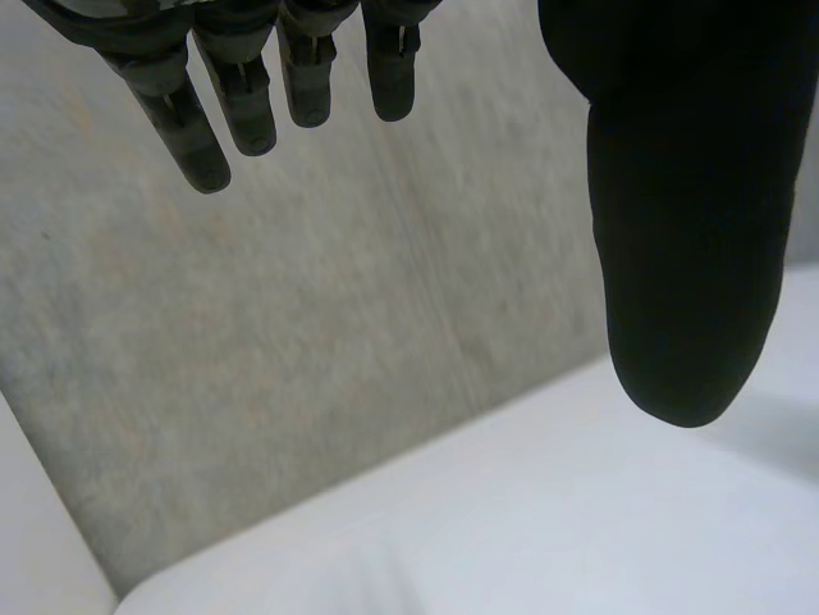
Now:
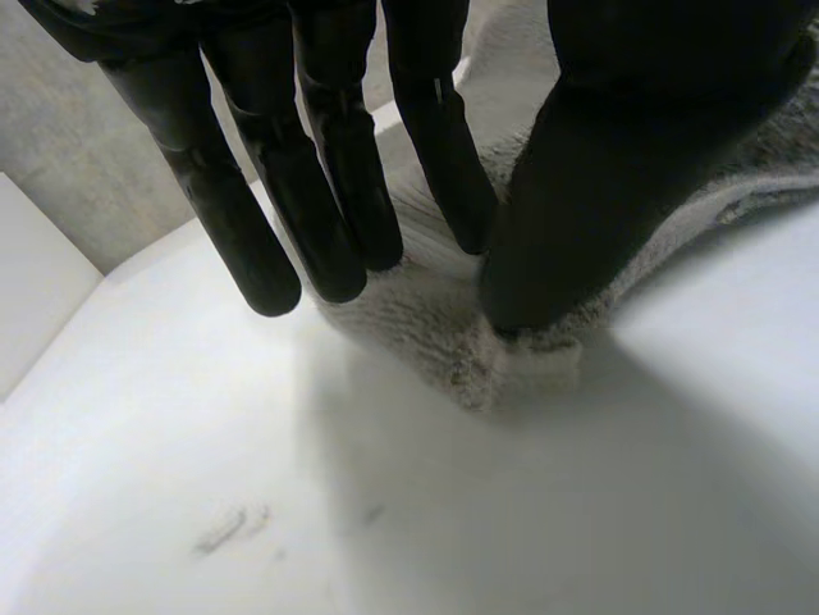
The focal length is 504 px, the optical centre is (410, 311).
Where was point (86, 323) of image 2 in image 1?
out of view
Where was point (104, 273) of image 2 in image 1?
[120, 595]
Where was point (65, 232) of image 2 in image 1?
[95, 552]
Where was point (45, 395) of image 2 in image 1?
out of view
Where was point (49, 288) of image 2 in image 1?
out of view
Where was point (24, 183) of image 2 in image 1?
[75, 508]
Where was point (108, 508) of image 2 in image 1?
out of view
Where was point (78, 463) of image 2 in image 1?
out of view
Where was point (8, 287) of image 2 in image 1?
out of view
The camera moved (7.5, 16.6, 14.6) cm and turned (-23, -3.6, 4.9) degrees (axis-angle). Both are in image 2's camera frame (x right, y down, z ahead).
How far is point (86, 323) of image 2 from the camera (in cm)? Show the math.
In image 1: out of view, so can't triangulate
Depth by eye: about 47.5 cm
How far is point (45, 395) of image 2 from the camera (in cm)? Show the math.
In image 1: out of view, so can't triangulate
Depth by eye: about 35.5 cm
